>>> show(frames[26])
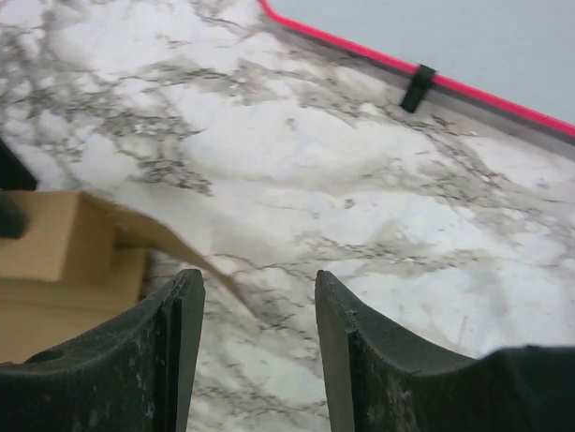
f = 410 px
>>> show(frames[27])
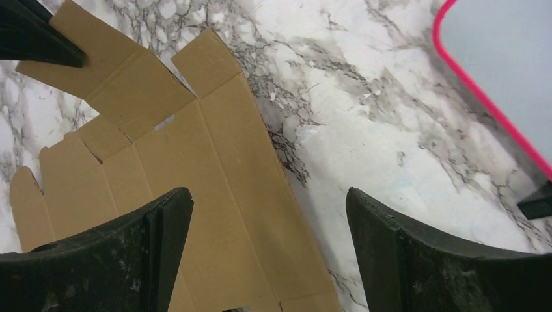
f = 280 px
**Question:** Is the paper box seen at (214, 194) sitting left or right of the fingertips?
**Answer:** Left, as far as I can tell.

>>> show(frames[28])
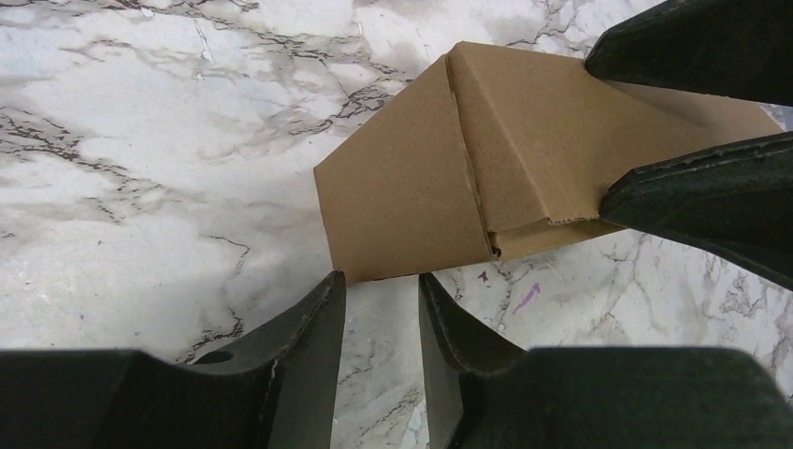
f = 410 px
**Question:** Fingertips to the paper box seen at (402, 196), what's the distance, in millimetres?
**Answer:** 43 mm in a straight line.

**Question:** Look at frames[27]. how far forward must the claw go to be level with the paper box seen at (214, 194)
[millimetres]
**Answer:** 45 mm forward.

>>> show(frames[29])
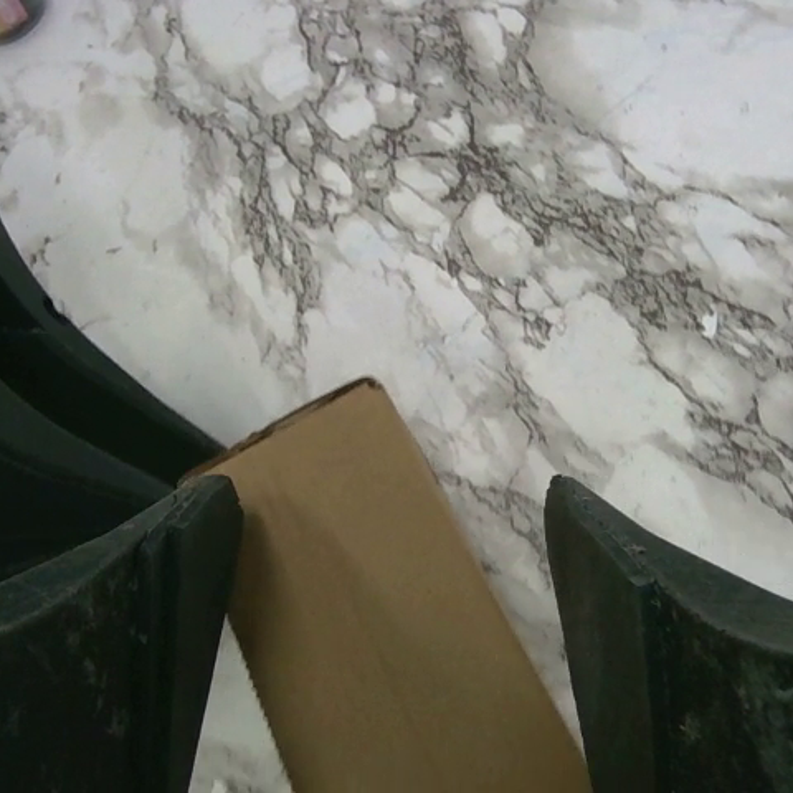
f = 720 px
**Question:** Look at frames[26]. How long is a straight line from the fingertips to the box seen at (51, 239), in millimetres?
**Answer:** I'd put it at 133 mm.

